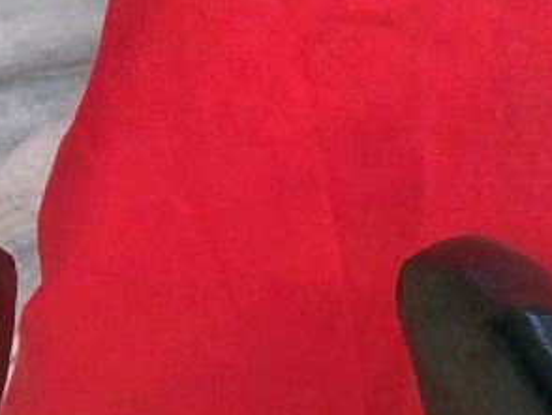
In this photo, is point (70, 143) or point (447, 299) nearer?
point (447, 299)

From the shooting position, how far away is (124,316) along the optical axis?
1.055 feet

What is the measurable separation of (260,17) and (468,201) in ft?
0.292

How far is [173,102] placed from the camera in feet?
0.915

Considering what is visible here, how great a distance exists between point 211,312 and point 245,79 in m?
0.093

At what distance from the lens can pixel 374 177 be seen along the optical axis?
0.253 m

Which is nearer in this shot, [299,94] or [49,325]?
[299,94]

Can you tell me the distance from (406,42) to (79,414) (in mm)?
243

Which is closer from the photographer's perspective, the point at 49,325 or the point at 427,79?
the point at 427,79

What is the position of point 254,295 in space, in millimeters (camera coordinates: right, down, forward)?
(-9, 33, 285)

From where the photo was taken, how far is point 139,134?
29.1 centimetres

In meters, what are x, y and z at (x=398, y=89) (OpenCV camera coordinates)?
(0.037, -0.036, 0.243)

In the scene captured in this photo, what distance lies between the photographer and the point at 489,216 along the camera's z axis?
243 mm

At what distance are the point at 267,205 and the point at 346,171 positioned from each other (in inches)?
1.27

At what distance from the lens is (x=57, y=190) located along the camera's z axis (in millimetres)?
335

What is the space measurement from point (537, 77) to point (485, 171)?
30 millimetres

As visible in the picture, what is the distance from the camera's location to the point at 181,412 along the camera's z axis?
32.4 centimetres

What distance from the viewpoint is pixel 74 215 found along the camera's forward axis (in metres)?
0.326

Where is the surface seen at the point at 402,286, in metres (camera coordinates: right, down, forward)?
(0.017, 0.011, 0.109)

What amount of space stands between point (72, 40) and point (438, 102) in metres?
0.585

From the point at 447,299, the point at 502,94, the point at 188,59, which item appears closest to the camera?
the point at 447,299

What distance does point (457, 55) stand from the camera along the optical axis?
23.5cm

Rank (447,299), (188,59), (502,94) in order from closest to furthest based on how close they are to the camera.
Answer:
(447,299) < (502,94) < (188,59)
